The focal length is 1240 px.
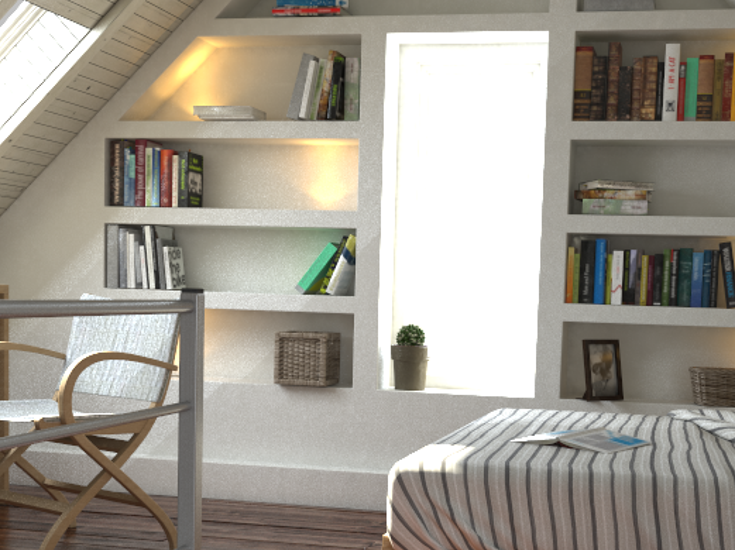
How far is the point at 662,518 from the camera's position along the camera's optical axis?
102 inches

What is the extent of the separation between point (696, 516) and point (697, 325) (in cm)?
191

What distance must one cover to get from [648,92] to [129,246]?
208 centimetres

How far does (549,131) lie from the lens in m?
4.54

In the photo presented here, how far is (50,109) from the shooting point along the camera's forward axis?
4.72 m

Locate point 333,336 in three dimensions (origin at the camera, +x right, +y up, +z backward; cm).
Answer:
(-13, -24, -481)

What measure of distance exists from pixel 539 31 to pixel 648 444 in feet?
6.56

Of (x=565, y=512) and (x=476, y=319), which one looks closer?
(x=565, y=512)

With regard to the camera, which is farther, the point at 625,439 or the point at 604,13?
the point at 604,13

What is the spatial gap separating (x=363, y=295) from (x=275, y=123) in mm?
734

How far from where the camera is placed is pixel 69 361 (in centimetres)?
411

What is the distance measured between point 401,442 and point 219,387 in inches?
29.9

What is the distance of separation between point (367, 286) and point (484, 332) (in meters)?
0.56

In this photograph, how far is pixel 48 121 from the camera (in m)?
4.79

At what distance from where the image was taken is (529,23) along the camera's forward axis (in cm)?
457

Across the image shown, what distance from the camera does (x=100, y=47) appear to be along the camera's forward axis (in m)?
4.54

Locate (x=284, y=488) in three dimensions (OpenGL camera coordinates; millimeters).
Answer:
(-319, -818, -4708)

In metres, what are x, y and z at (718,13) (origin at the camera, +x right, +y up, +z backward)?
(1.22, 0.90, -4.39)

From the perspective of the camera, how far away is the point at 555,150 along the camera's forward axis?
4533mm

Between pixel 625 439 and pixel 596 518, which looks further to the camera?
pixel 625 439

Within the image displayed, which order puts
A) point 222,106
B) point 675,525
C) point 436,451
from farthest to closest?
point 222,106 > point 436,451 > point 675,525

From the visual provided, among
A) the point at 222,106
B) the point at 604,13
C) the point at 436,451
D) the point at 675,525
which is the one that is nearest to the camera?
the point at 675,525

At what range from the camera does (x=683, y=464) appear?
9.03 ft
